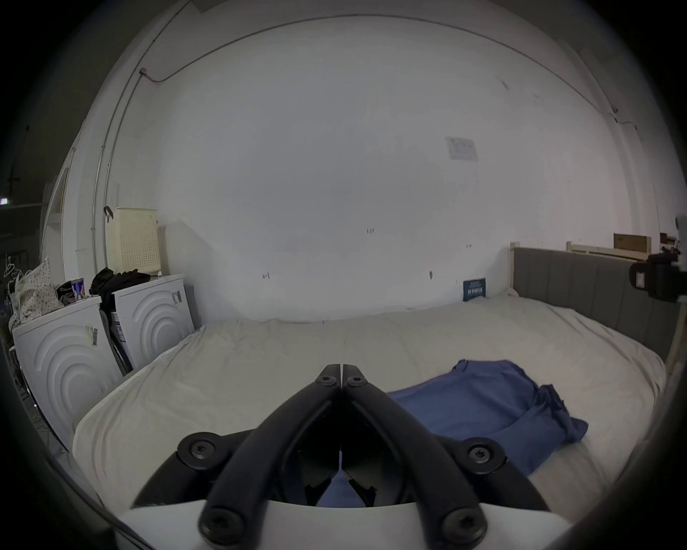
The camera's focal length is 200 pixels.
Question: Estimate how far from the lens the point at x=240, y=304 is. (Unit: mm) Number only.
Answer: 1232

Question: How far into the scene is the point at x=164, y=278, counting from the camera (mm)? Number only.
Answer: 929

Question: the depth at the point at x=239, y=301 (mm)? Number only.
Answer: 1230

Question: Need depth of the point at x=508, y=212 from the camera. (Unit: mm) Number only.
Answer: 1060

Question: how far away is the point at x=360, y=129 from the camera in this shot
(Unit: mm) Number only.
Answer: 1031

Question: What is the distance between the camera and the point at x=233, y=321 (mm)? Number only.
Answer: 1108

